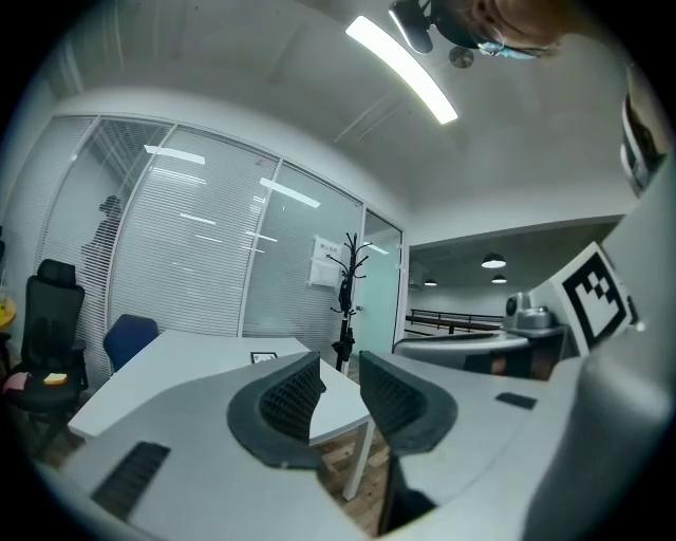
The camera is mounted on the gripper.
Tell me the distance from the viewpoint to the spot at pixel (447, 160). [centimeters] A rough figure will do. Roughly 210 centimeters from the viewpoint.
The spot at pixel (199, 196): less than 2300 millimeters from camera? Yep.
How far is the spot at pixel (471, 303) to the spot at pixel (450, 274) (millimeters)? The distance is about 1304 millimeters.
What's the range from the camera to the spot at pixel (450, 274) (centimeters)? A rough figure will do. The spot at pixel (450, 274) sits about 520 centimeters away.
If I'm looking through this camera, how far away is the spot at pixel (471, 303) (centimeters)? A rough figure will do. It's roughly 455 centimeters from the lens.
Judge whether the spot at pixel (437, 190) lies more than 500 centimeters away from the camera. Nope.
